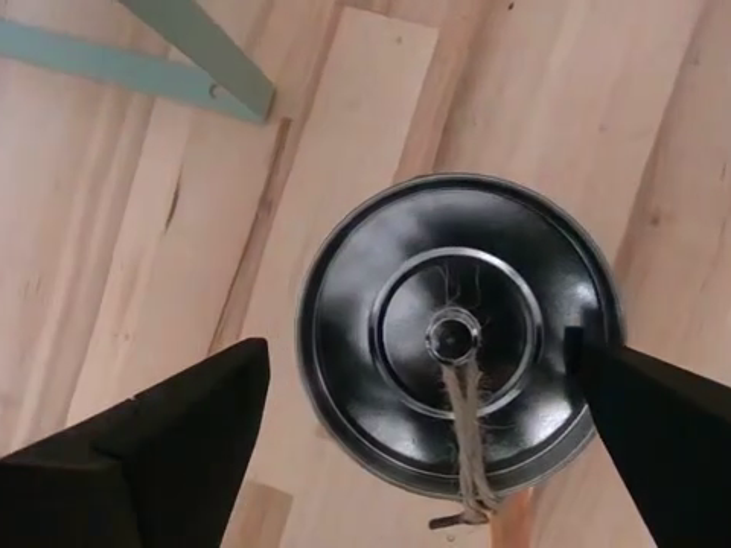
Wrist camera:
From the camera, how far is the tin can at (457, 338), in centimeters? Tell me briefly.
Roughly 10.9 cm.
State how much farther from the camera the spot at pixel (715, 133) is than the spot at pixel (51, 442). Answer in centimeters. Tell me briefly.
The spot at pixel (715, 133) is 11.6 cm farther back.
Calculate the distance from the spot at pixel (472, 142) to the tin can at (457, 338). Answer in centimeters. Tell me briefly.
It's about 11.1 cm.
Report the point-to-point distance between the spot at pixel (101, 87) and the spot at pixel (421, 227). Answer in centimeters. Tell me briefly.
Roughly 18.6 cm in a straight line.
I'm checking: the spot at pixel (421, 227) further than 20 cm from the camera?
no
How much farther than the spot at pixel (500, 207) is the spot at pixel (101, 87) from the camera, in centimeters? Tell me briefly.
The spot at pixel (101, 87) sits 11.4 cm further back.
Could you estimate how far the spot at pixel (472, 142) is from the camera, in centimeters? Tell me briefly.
Approximately 19.5 cm.
